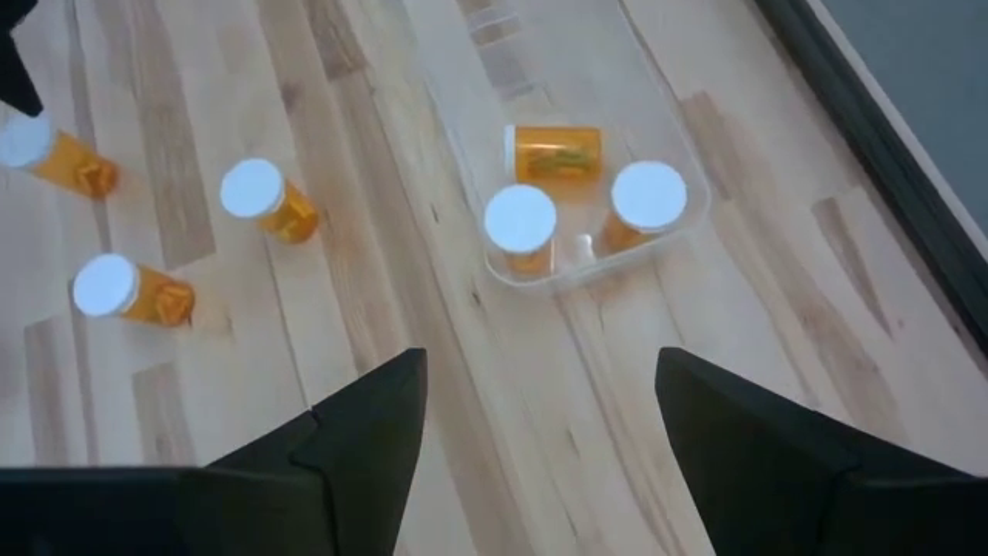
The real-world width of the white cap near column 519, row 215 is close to 4.4 cm.
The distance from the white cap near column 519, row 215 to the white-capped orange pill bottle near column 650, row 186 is 8.2 cm.
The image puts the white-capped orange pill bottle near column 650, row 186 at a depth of 30.8 cm.
